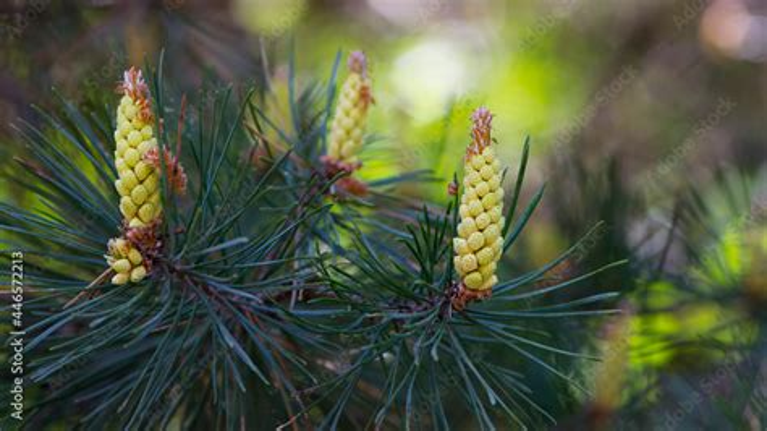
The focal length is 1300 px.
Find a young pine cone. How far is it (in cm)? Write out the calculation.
Pixel: (479, 211)
Edge pixels: (478, 290), (483, 107)
Span in the image = √((483 - 478)² + (290 - 107)²) = 183 px
Physical span ≈ 4.3 cm
Depth = focal length · physical span / span in the image = 1300 · 4.3 / 183 = 30.5 cm
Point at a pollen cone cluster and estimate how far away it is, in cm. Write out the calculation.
Pixel: (135, 177)
Edge pixels: (131, 281), (138, 70)
Span in the image = √((138 - 131)² + (281 - 70)²) = 211 px
Physical span ≈ 5.0 cm
Depth = focal length · physical span / span in the image = 1300 · 5.0 / 211 = 30.8 cm
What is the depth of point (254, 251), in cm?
32.7
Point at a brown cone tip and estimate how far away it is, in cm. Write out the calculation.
Pixel: (479, 132)
Edge pixels: (476, 153), (484, 107)
Span in the image = √((484 - 476)² + (153 - 107)²) = 47 px
Physical span ≈ 1.1 cm
Depth = focal length · physical span / span in the image = 1300 · 1.1 / 47 = 30.4 cm
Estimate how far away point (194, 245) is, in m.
0.316
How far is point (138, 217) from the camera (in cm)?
31.6
